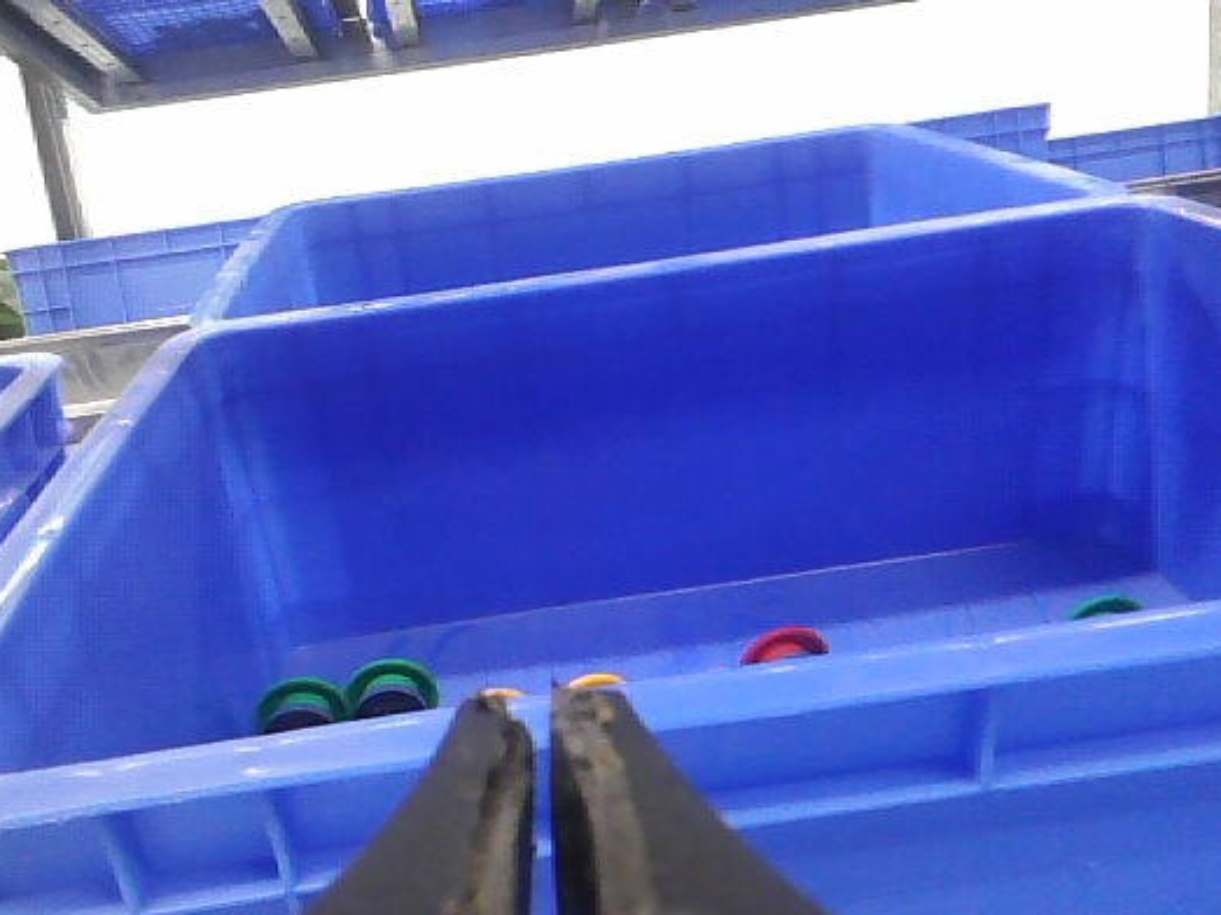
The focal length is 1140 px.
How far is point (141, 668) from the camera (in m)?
0.352
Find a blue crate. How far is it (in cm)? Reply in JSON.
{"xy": [790, 187], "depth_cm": 80.2}
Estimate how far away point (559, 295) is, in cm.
48.8
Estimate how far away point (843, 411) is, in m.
0.520
